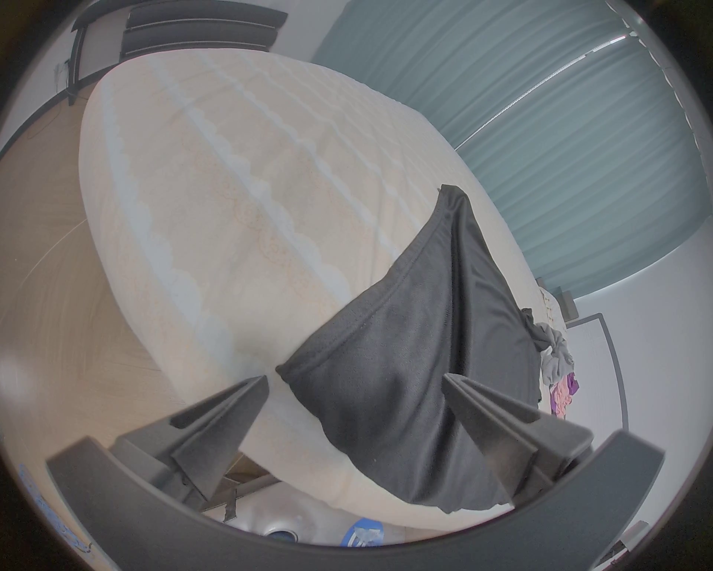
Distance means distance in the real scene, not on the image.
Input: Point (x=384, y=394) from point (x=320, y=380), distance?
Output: 0.044 m.
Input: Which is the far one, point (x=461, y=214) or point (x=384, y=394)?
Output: Point (x=461, y=214).
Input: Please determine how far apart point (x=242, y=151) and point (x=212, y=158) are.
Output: 0.026 m.
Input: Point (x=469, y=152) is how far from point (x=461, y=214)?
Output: 1.351 m.
